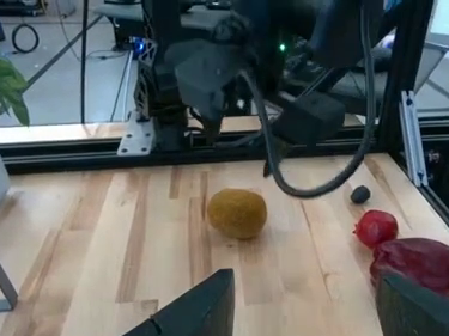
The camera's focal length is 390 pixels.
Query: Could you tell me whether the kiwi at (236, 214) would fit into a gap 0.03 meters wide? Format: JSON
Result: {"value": false}
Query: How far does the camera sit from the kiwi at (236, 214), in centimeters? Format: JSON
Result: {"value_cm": 45.0}
